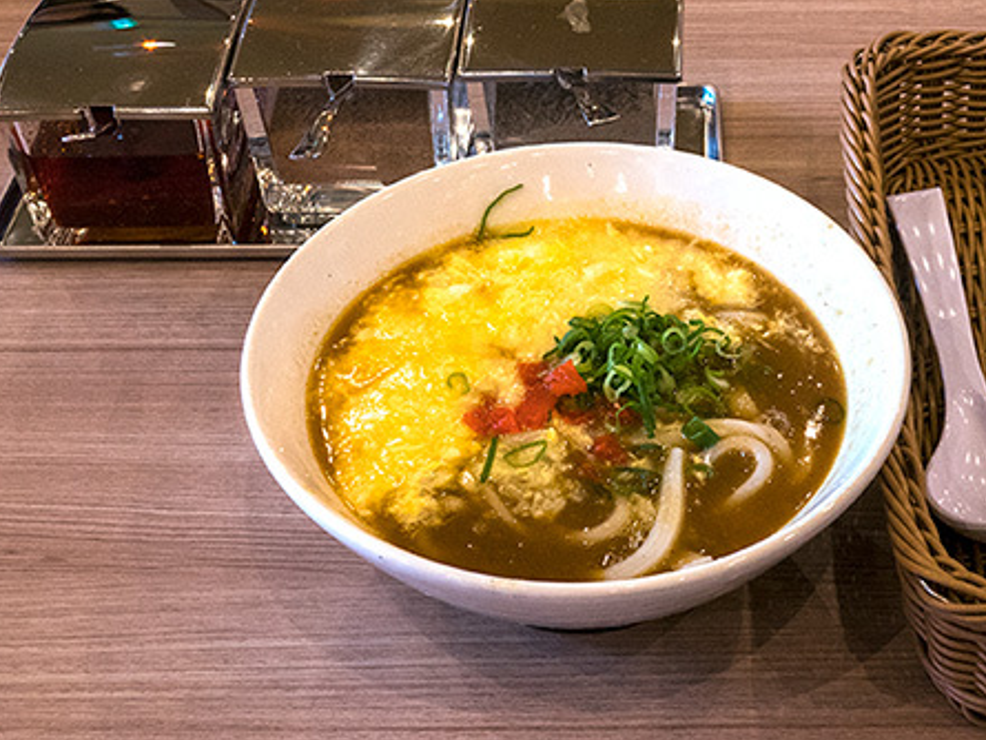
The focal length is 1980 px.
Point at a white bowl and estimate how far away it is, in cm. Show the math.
Location: (581, 191)
Opposite edges: (242, 357), (900, 331)
Size in the image = √((900 - 242)² + (357 - 331)²) = 659 px
Physical size ≈ 19.8 cm
Depth = focal length · physical size / size in the image = 1980 · 19.8 / 659 = 59.5 cm
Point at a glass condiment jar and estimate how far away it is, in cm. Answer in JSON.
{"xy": [127, 120], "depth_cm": 65.4}
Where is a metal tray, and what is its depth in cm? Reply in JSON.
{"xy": [27, 240], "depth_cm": 67.8}
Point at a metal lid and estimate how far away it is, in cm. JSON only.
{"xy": [118, 56], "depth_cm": 66.0}
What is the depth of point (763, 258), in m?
0.622
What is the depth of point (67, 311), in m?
0.660
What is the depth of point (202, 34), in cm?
67.0
